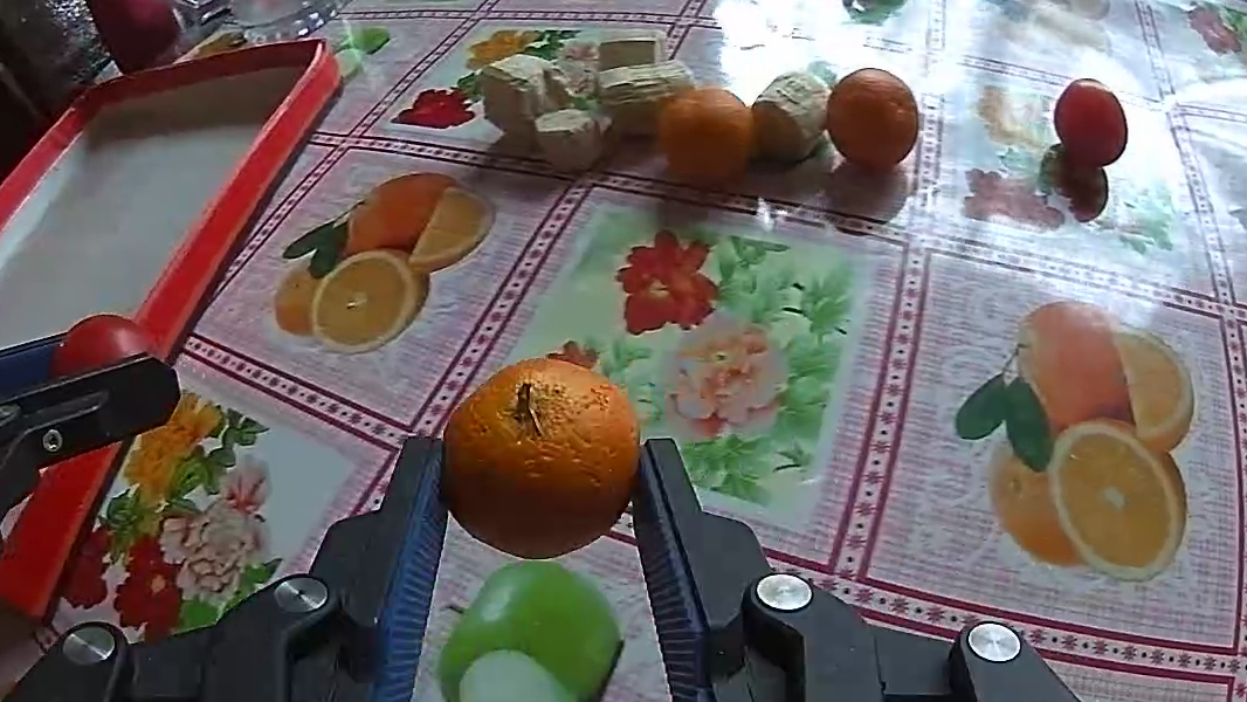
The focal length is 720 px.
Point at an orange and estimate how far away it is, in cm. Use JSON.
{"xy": [545, 440], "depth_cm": 10.7}
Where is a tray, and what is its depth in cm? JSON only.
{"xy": [122, 213], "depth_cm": 33.5}
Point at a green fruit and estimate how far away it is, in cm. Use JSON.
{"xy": [538, 610], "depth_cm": 16.2}
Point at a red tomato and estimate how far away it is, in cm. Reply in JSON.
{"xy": [1090, 123], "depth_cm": 20.6}
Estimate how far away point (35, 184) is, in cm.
36.6
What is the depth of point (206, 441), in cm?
22.1
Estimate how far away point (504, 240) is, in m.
0.257
